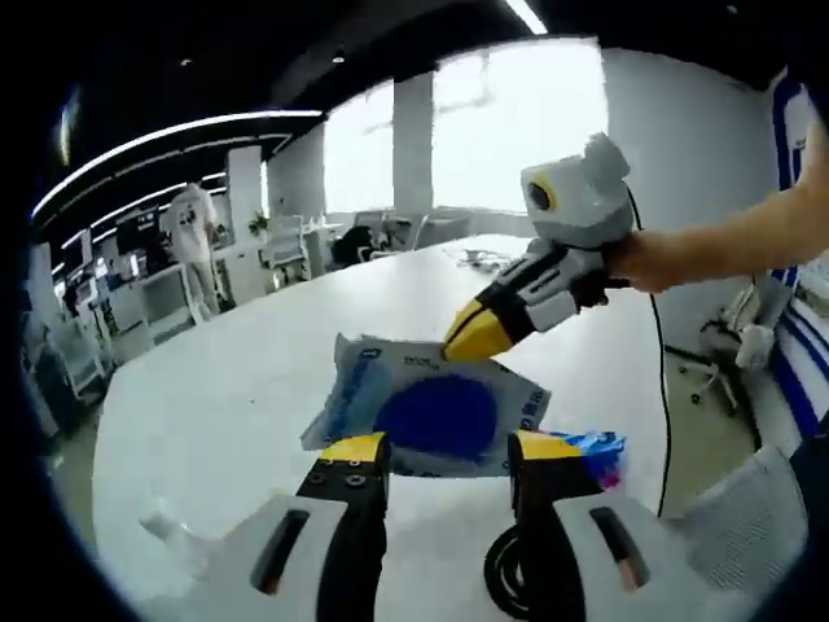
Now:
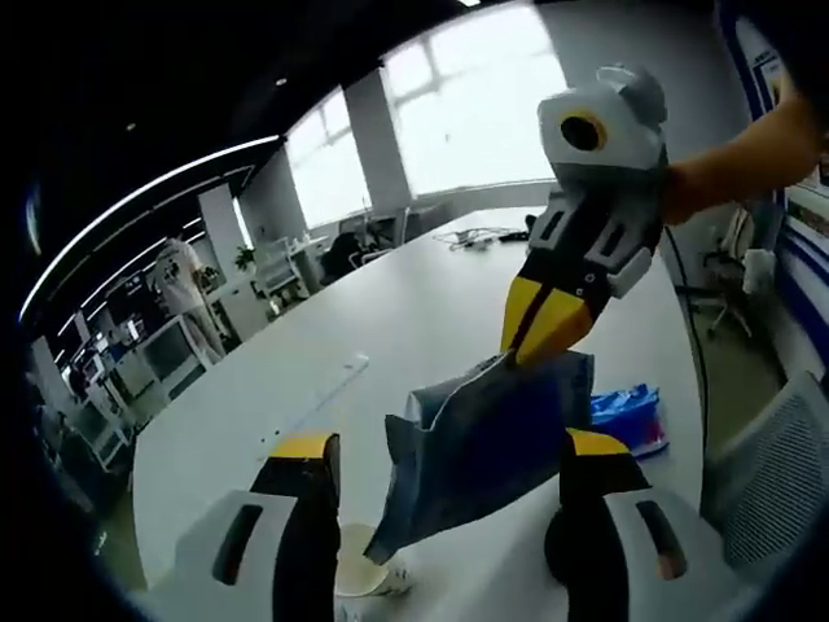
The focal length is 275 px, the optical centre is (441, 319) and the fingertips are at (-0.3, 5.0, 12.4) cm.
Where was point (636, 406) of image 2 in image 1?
[601, 450]
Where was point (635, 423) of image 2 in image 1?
[597, 464]
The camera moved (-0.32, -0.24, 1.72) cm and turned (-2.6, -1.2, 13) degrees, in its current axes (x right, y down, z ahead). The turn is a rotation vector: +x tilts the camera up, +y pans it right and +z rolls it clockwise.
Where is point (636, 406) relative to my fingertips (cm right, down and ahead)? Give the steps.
Same point in image 1: (601, 450)
Lens distortion: too large to triangulate
Depth ≈ 24.2 cm
Right of the camera ≈ 22.1 cm
Down from the camera ≈ 9.8 cm
From the fingertips = (right, down, depth) - fingertips = (22.1, 9.8, 24.2) - (-0.3, 5.0, 12.4) = (22.4, 4.8, 11.8) cm
Between the fingers? no
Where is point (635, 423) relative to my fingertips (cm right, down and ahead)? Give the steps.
Same point in image 1: (597, 464)
Lens distortion: too large to triangulate
Depth ≈ 23.8 cm
Right of the camera ≈ 22.0 cm
Down from the camera ≈ 11.7 cm
From the fingertips = (right, down, depth) - fingertips = (22.0, 11.7, 23.8) - (-0.3, 5.0, 12.4) = (22.3, 6.7, 11.4) cm
Between the fingers? no
